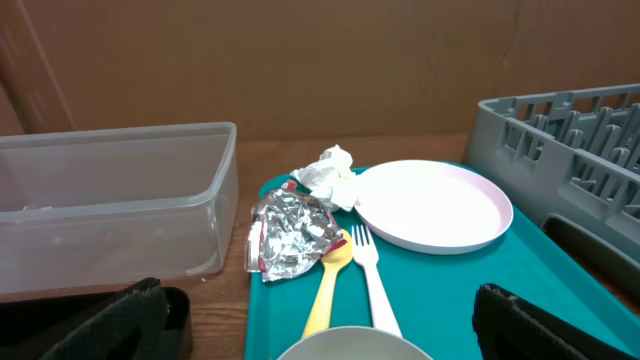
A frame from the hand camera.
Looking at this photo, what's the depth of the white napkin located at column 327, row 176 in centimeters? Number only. 37.9
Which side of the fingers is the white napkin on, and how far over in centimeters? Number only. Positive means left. -0.7
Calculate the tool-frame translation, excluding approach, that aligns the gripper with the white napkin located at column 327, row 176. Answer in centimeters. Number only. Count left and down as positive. (-0.7, 9.0)
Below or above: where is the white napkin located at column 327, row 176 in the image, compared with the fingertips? above
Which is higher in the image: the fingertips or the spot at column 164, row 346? the fingertips
